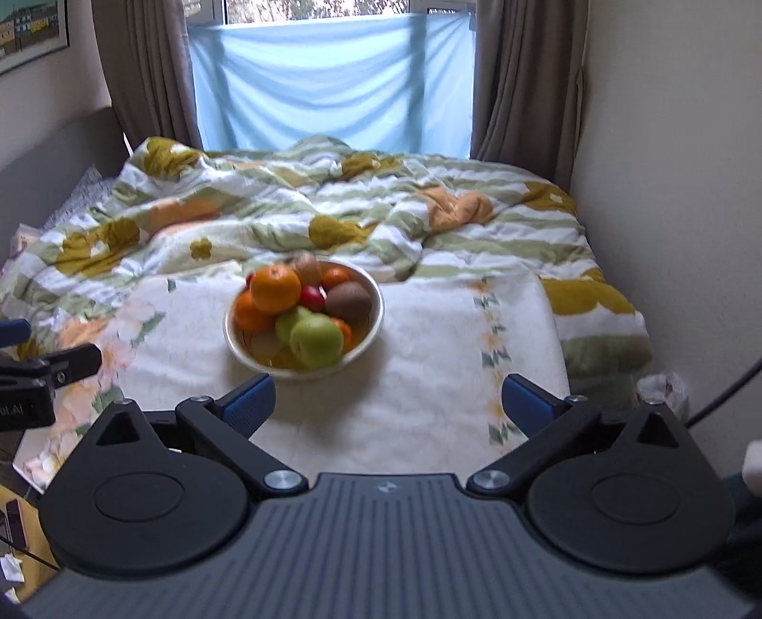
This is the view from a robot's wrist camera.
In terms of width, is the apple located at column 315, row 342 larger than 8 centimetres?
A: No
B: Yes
A

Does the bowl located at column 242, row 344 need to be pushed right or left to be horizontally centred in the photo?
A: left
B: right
B

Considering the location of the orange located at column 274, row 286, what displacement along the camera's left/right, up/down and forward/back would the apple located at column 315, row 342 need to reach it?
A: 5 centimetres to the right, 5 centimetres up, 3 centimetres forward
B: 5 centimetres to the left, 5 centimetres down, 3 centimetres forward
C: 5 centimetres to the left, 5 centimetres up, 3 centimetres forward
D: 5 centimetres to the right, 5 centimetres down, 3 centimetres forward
C

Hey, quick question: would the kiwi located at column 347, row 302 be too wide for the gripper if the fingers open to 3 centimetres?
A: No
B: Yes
B

